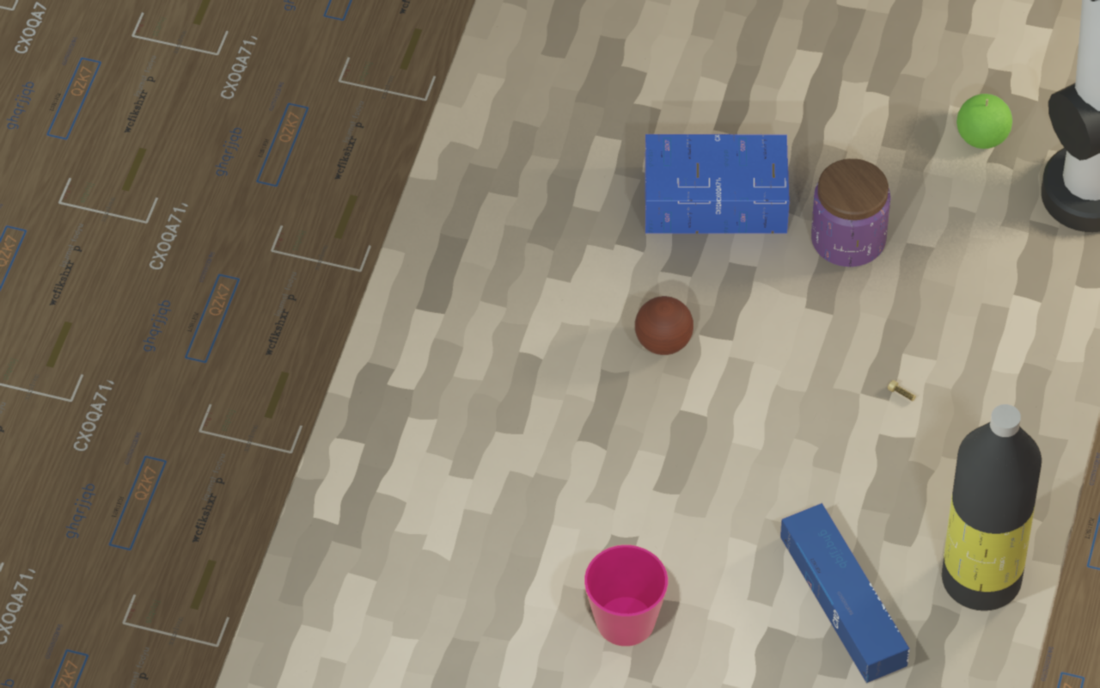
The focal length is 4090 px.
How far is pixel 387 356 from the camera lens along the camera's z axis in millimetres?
4627

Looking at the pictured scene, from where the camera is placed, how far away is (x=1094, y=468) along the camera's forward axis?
5328 millimetres

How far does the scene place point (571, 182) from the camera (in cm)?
476.7

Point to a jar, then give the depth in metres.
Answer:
[851, 212], 4.611 metres

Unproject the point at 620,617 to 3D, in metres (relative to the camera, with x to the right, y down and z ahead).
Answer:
(0.074, 0.289, 4.333)

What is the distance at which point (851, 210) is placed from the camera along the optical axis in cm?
461.3

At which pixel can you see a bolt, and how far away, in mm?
(901, 390), 4584 mm

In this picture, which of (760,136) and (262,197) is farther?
(262,197)

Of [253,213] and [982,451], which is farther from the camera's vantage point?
[253,213]

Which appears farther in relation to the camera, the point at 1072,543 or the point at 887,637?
the point at 1072,543

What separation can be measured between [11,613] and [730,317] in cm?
111.5

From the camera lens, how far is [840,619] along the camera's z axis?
4.383m

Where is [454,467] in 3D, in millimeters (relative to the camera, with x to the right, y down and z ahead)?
(-106, 137, 4540)

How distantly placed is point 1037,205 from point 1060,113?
0.542 feet

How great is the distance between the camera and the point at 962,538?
4335mm

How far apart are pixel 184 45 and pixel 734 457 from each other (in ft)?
4.928

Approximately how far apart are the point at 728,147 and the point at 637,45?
237 millimetres

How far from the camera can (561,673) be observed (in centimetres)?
438.7

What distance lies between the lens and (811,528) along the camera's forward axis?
444.5cm
